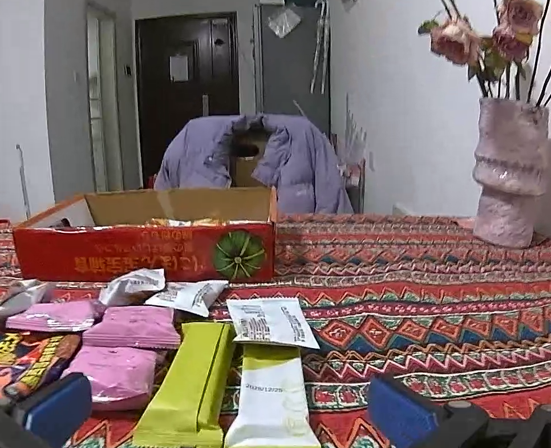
**Question:** how far away is the green bar at (190, 384) from the camera in this shot
Measure in feet.
**Answer:** 0.8ft

**Question:** Distance from camera to the surface at (430, 162) minus distance to the surface at (284, 258): what is it, in feet?
**Answer:** 2.4ft

**Question:** How much distance separates the camera from the surface at (154, 28), in feet?
**Answer:** 14.5ft

**Question:** Where along the depth axis is the red box at (145, 253), counting from the camera, in feet?
**Answer:** 1.5ft

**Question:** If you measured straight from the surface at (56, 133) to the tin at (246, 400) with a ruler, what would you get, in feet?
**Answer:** No tin visible

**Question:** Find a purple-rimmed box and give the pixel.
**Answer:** Purple-rimmed box not found

